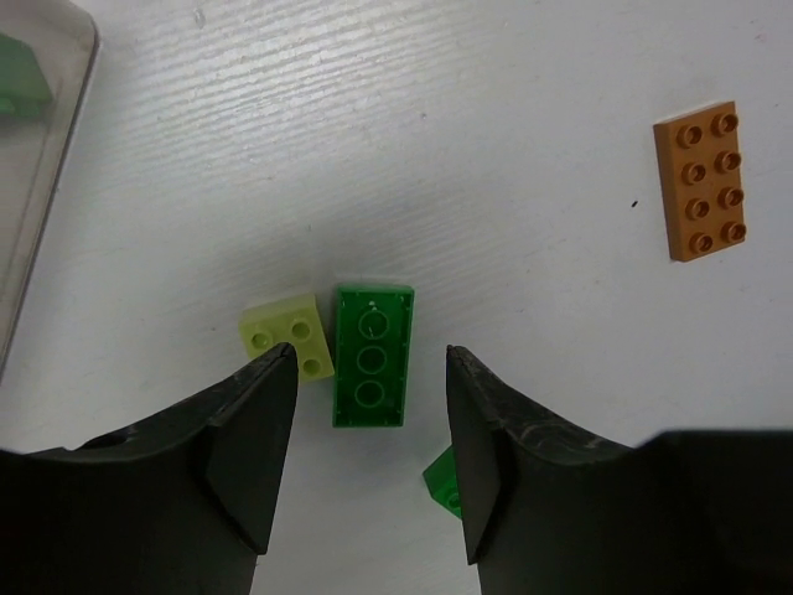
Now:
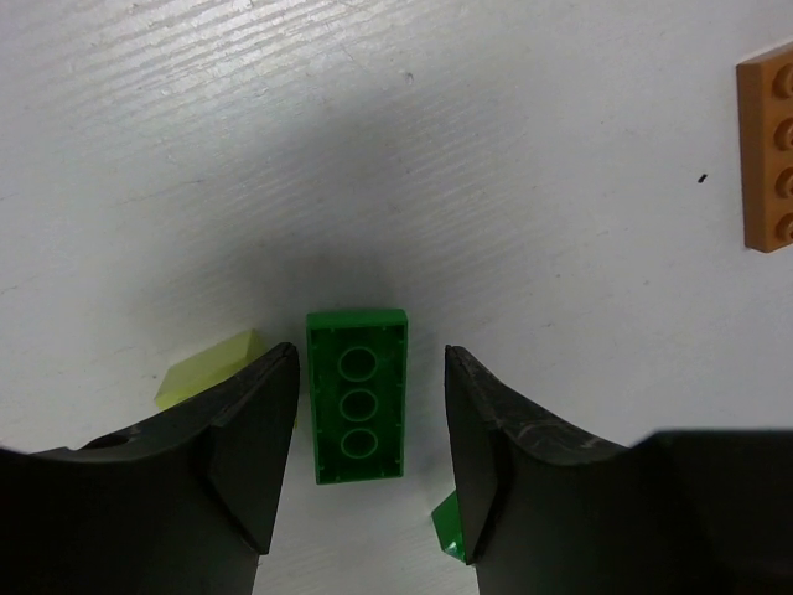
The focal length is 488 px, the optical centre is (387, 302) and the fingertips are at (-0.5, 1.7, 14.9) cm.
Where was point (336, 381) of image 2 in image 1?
[356, 337]
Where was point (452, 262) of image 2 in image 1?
[449, 253]
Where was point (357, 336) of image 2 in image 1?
[375, 301]
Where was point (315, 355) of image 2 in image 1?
[342, 313]
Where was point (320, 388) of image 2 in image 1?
[343, 341]
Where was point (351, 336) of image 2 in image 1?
[370, 300]
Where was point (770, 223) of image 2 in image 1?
[684, 239]
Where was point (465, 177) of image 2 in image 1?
[459, 190]
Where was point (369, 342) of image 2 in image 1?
[384, 307]
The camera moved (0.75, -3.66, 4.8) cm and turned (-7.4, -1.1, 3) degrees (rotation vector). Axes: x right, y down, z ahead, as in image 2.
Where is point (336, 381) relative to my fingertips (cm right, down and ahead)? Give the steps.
Match in image 1: (356, 337)
Lens distortion: small
Without the rotation = (356, 337) rotated by (7.4, 1.1, -3) degrees = (366, 275)
Shift in y = 275 - 381 = -106 px
Pixels from centre = 275 - 302 = -27 px
Depth = (focal length * move down - pixels from centre * move ahead) / shift = (488 * (-3.66) - (-27) * 4.8) / (-106) = (-1786.08 - (-129.6)) / (-106) = -1656.48 / (-106) = 15.6 cm
Right of the camera = (x - centre x) * depth / focal length = (336 - 387) * 15.6 / 488 = -1.6 cm
Down from the camera = (y - centre y) * depth / focal length = (381 - 302) * 15.6 / 488 = 2.5 cm
Offset = (right, down, depth) - fingertips = (-1.6, 2.5, 15.6) - (-0.5, 1.7, 14.9) = (-1.1, 0.8, 0.7) cm
Between the fingers? maybe
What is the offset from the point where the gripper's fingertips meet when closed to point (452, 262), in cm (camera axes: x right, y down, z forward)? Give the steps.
Match in image 1: (449, 253)
Lens distortion: small
Without the rotation = (449, 253) rotated by (7.4, 1.1, -3) degrees = (456, 184)
Shift in y = 184 - 262 = -78 px
Pixels from centre = 184 - 302 = -118 px
Depth = (focal length * move down - pixels from centre * move ahead) / shift = (488 * (-3.66) - (-118) * 4.8) / (-78) = (-1786.08 - (-566.4)) / (-78) = -1219.68 / (-78) = 15.6 cm
Right of the camera = (x - centre x) * depth / focal length = (452 - 387) * 15.6 / 488 = 2.1 cm
Down from the camera = (y - centre y) * depth / focal length = (262 - 302) * 15.6 / 488 = -1.3 cm
Offset = (right, down, depth) - fingertips = (2.1, -1.3, 15.6) - (-0.5, 1.7, 14.9) = (2.6, -3.0, 0.7) cm
Between the fingers? no
